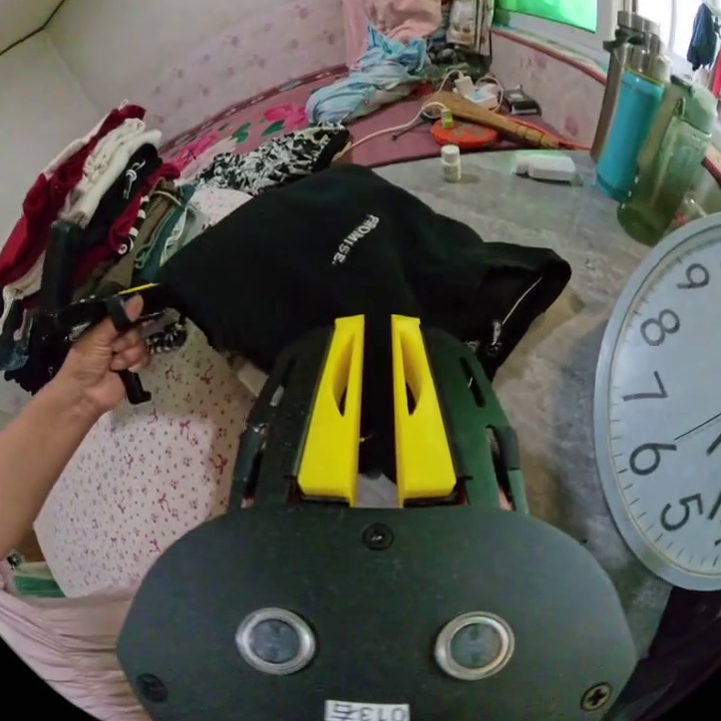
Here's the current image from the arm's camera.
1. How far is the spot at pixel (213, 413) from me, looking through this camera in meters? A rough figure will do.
About 0.45 meters.
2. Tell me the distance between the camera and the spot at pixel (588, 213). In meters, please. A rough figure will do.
About 0.39 meters.
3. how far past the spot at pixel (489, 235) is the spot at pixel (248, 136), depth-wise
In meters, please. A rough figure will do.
About 0.81 meters.
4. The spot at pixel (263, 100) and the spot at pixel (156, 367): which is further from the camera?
The spot at pixel (263, 100).
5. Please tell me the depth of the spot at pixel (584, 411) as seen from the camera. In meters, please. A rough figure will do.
About 0.30 meters.
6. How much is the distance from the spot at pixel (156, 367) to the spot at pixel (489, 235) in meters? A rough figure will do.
About 0.73 meters.
